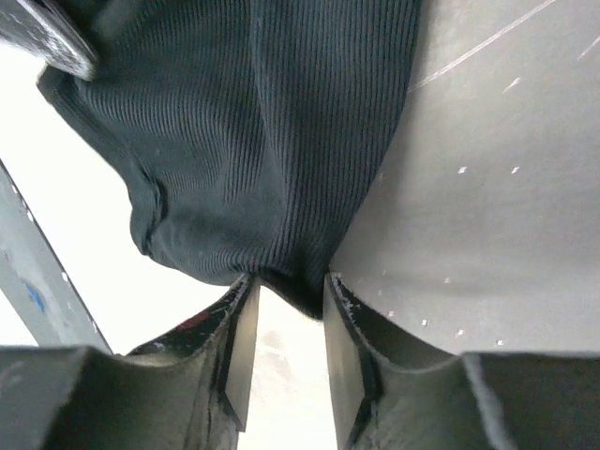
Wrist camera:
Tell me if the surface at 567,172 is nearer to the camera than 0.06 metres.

No.

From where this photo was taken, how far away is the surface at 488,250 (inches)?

The camera is 5.5 inches from the surface at 488,250.

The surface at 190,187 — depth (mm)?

About 167 millimetres from the camera.

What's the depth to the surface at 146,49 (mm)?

Depth: 142 millimetres.

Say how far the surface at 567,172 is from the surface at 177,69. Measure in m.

~0.144 metres

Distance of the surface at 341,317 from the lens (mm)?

I'd say 95 millimetres.

